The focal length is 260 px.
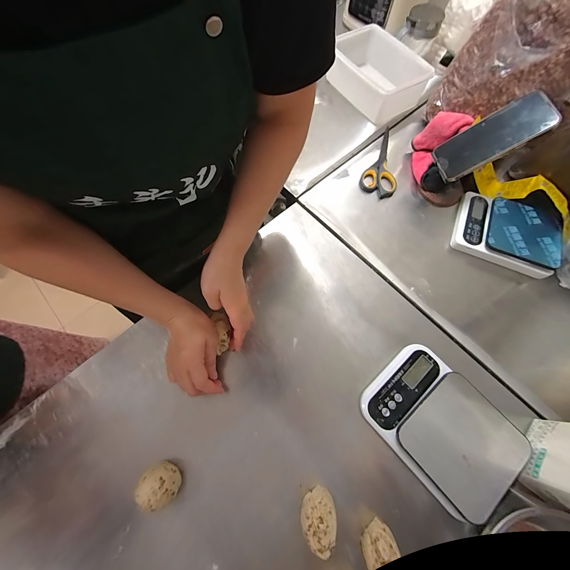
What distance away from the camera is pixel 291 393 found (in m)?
0.41

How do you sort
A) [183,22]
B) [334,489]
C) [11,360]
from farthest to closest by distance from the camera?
[11,360], [334,489], [183,22]

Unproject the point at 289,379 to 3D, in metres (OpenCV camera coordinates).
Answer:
(0.007, 0.149, 0.414)

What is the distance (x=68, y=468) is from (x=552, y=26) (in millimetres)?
990

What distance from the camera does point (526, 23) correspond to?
1.457 ft

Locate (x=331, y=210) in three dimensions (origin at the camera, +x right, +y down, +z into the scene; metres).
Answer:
(0.095, -0.152, 0.535)

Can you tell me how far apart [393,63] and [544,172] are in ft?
1.37

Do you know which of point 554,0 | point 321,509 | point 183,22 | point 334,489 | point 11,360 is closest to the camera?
point 183,22

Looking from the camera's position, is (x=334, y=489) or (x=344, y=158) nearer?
(x=334, y=489)

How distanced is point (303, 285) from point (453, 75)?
1.750ft

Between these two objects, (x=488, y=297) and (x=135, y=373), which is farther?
(x=488, y=297)

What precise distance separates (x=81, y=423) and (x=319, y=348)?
0.37 m

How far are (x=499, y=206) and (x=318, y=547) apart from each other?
2.044ft

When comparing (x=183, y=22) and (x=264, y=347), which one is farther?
(x=264, y=347)

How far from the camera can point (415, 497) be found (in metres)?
0.35

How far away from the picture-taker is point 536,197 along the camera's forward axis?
1.612 feet

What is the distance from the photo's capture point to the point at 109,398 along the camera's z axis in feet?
1.32

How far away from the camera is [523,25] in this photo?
44.7 centimetres

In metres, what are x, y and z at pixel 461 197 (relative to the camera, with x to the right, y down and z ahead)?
(0.362, -0.179, 0.541)

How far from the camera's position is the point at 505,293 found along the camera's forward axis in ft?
1.58

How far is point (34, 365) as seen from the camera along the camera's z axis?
65.2 centimetres

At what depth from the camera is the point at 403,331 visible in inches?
17.44

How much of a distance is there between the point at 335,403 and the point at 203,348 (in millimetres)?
214
